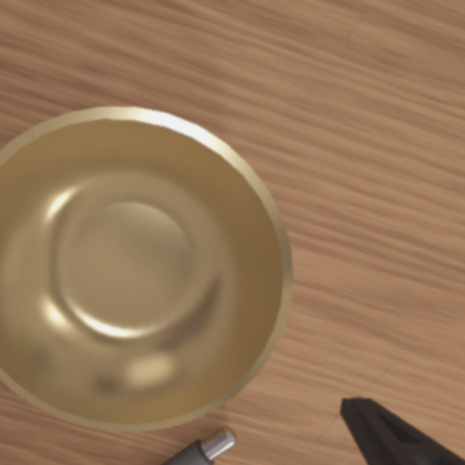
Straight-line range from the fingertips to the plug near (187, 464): 9.4 cm.
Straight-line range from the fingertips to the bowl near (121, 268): 7.0 cm.
